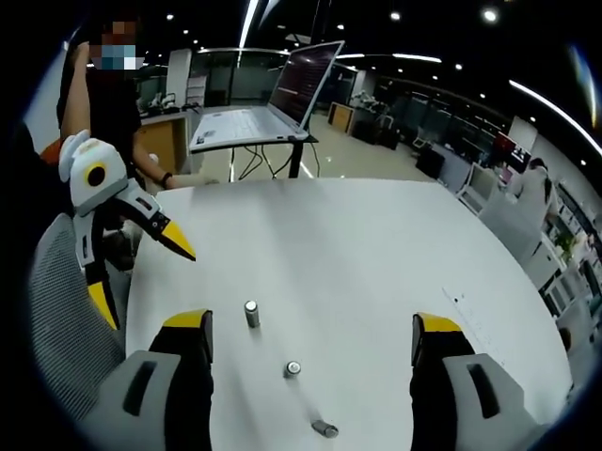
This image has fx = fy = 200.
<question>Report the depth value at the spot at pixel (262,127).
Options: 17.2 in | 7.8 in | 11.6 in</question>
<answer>17.2 in</answer>
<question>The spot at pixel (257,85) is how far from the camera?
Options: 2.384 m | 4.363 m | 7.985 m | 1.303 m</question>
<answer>4.363 m</answer>
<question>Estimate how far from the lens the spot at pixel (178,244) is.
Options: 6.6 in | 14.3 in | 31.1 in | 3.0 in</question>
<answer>6.6 in</answer>
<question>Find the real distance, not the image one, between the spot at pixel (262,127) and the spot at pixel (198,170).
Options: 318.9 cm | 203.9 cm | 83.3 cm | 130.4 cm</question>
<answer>203.9 cm</answer>
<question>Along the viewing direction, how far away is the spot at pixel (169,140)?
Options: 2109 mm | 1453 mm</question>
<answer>1453 mm</answer>
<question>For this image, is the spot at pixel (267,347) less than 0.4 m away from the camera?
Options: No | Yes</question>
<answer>Yes</answer>
